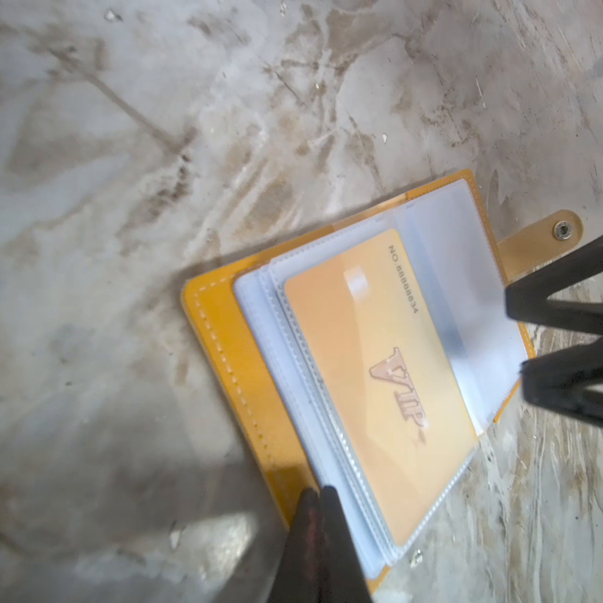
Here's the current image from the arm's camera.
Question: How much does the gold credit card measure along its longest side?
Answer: 0.086 m.

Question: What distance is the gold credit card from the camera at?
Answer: 0.110 m.

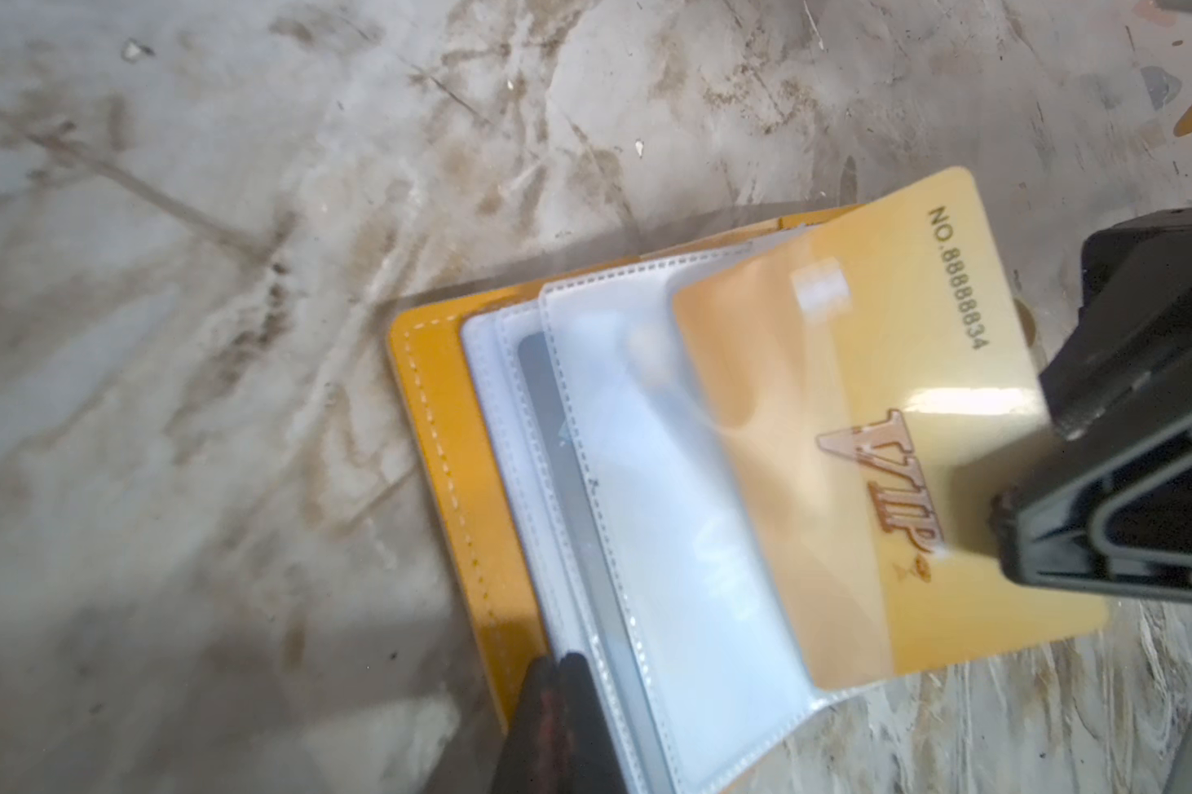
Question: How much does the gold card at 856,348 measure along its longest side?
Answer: 0.081 m.

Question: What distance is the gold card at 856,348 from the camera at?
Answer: 0.103 m.

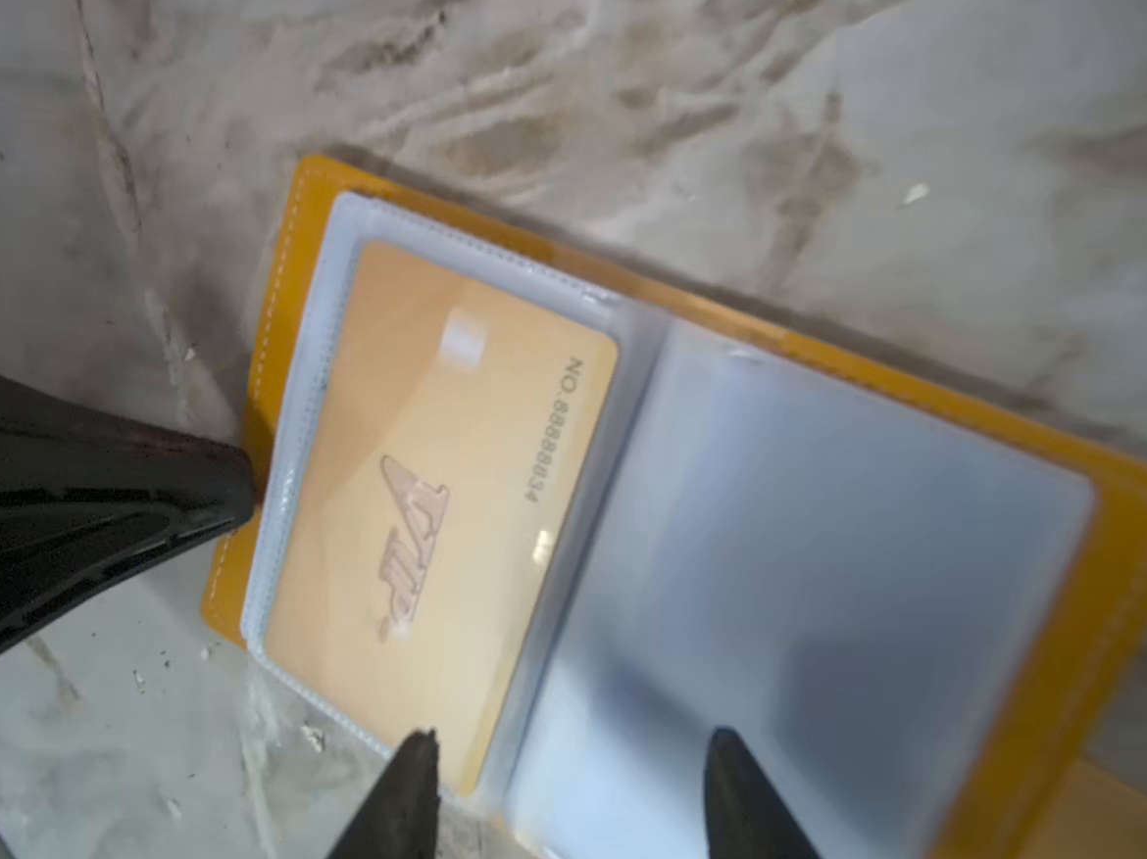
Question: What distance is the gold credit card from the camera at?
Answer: 0.117 m.

